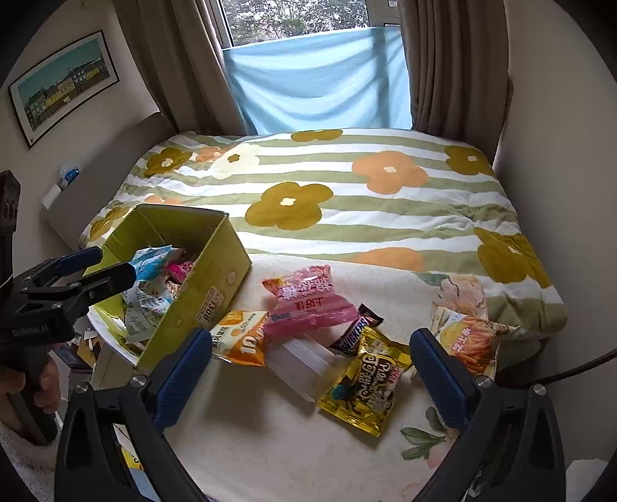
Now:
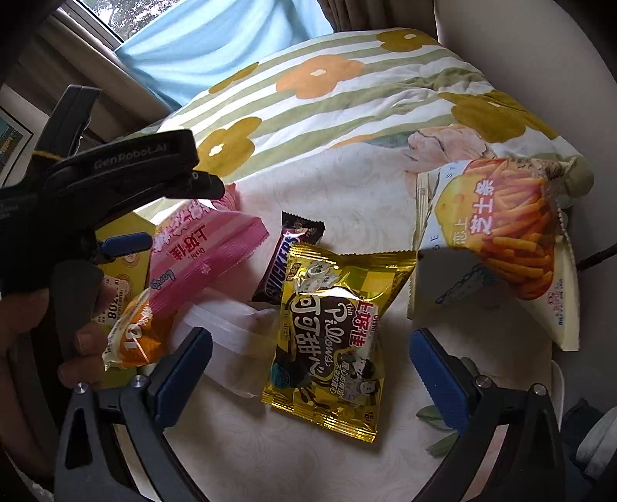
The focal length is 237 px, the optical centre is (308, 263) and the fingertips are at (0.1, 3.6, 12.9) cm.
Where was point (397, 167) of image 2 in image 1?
[429, 298]
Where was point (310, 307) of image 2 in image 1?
[372, 361]
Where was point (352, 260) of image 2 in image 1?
[394, 344]
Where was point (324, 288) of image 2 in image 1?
[380, 354]
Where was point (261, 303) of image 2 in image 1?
[336, 350]
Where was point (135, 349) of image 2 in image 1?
[252, 354]
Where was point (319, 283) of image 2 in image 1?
[378, 351]
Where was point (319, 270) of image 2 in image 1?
[378, 345]
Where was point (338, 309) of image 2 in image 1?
[385, 365]
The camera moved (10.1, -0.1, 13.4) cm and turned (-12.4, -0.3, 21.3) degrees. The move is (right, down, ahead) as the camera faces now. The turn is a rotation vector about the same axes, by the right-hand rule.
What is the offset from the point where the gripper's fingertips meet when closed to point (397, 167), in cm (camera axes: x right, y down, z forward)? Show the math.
Same point in image 1: (429, 298)
Lens distortion: too large to triangulate
Estimated depth ≈ 18.5 cm
Right of the camera ≈ 7.8 cm
Down from the camera ≈ -8.4 cm
From the fingertips = (right, down, depth) - fingertips = (7.8, -8.4, 18.5) - (0.1, 3.6, 12.9) = (7.7, -12.0, 5.6) cm
Between the fingers? no
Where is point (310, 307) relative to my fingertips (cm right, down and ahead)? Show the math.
Same point in image 1: (372, 361)
Lens distortion: too large to triangulate
Estimated depth ≈ 13.3 cm
Right of the camera = (x - centre x) · depth / focal length = (310 - 308) · 13.3 / 237 = 0.1 cm
Down from the camera = (y - centre y) · depth / focal length = (307 - 263) · 13.3 / 237 = 2.5 cm
From the fingertips = (right, down, depth) - fingertips = (0.1, 2.5, 13.3) - (0.1, 3.6, 12.9) = (0.0, -1.1, 0.4) cm
Between the fingers? maybe
